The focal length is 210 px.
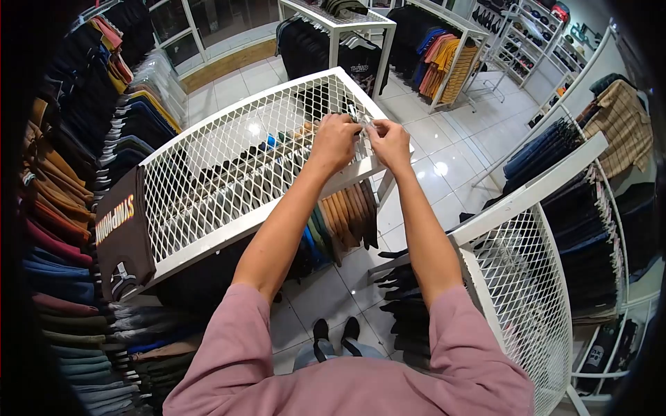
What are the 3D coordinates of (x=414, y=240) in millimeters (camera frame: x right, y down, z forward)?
(123, 60, 362)

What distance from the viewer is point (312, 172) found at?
13.61 inches

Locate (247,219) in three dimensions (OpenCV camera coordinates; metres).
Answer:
(-0.198, 0.026, 0.402)

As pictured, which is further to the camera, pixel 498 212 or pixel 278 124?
pixel 278 124

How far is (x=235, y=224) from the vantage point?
0.399 m

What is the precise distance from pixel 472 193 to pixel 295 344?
1.900 meters

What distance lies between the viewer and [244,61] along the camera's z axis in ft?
7.050

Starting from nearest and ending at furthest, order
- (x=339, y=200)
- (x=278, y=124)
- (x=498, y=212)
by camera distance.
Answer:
1. (x=498, y=212)
2. (x=278, y=124)
3. (x=339, y=200)

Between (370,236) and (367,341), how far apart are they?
907 millimetres

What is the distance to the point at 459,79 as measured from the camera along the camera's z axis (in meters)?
1.561

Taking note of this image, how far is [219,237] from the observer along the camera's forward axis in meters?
0.388

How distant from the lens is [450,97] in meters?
1.853

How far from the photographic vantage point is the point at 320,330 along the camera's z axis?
1.230m

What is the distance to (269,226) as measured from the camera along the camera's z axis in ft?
1.011

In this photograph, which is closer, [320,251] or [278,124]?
[278,124]

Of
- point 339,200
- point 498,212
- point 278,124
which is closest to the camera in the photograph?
point 498,212

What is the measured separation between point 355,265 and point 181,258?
1.189 metres

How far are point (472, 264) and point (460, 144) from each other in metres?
1.989

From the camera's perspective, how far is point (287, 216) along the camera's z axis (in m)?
0.315

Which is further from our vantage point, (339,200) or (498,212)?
(339,200)

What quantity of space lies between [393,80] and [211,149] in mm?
2391

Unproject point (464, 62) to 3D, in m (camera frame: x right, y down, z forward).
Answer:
(1.077, -1.298, 1.374)

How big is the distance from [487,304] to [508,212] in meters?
0.210
